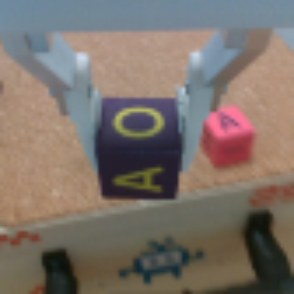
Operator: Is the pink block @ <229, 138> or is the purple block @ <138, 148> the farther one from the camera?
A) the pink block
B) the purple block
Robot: A
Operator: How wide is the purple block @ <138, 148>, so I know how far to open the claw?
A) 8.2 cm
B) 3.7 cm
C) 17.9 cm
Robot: B
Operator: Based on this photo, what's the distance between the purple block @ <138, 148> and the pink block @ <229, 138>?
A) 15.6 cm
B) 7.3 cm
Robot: A
